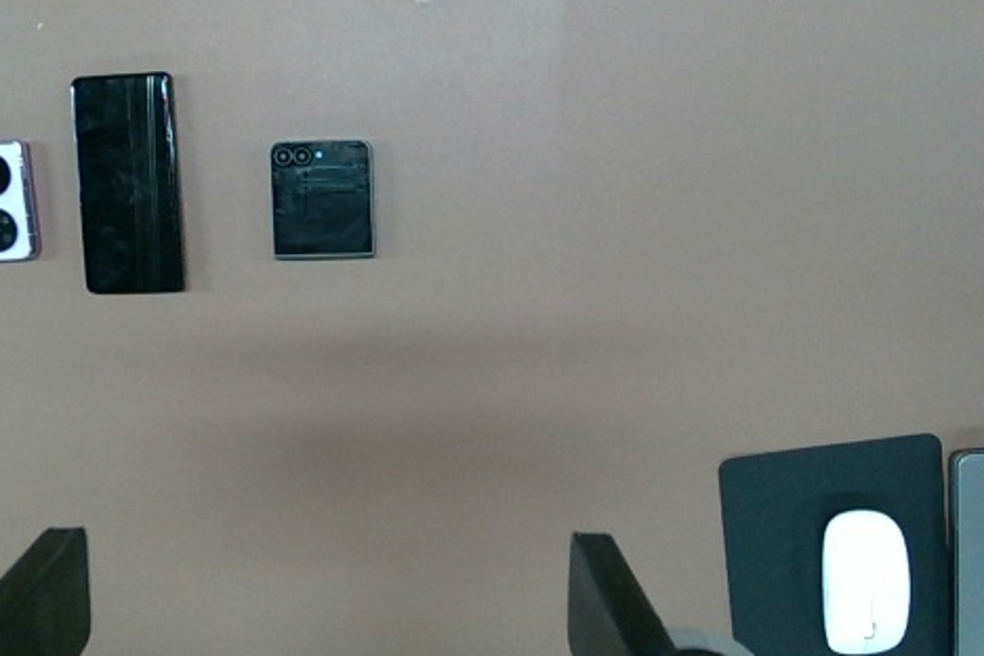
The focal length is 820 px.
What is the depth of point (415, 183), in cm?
58.4
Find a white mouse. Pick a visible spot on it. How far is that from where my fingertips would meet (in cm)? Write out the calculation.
Where the fingertips would meet: at (331, 550), depth ≈ 16.4 cm
White mouse: at (865, 583), depth ≈ 58.6 cm
Forward = object depth - fingertip depth = 58.6 - 16.4 = 42.2 cm
Right of the fingertips ≈ 36.0 cm
Down from the fingertips ≈ 18.5 cm
Distance = sqrt(forward^2 + right^2 + down^2) = sqrt(42.2^2 + 36.0^2 + 18.5^2) = 58.5 cm
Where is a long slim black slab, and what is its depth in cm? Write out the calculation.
Location: (129, 183)
Edges: (121, 74), (137, 294)
Apparent size = sqrt((137 - 121)^2 + (294 - 74)^2) = 221 px
Physical size ≈ 15.8 cm
Depth = focal length * physical size / apparent size = 820 * 15.8 / 221 = 58.6 cm
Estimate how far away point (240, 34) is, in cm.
57.6
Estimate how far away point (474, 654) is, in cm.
62.2
